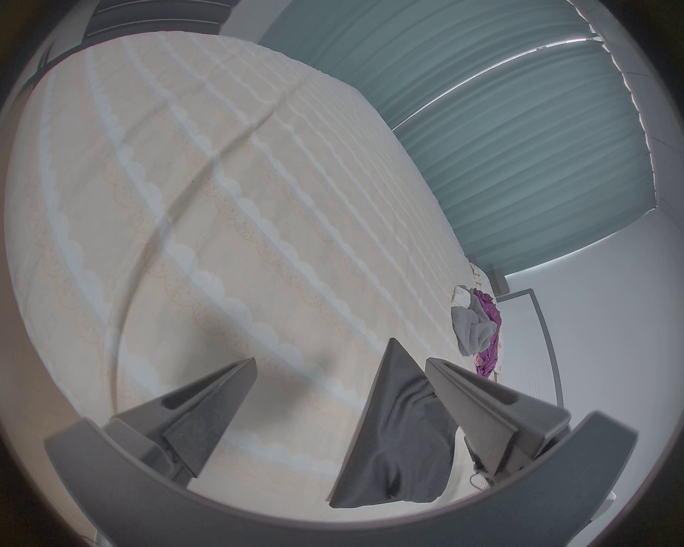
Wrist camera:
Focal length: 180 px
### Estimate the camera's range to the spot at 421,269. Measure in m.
~0.419 metres.

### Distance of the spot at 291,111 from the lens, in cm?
~26.0 centimetres.

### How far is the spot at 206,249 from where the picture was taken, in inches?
~4.9 inches.

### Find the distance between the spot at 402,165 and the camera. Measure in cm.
~72.1 centimetres.

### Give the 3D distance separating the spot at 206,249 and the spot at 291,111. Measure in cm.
~30.7 centimetres.

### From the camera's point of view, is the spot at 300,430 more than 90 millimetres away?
Yes.

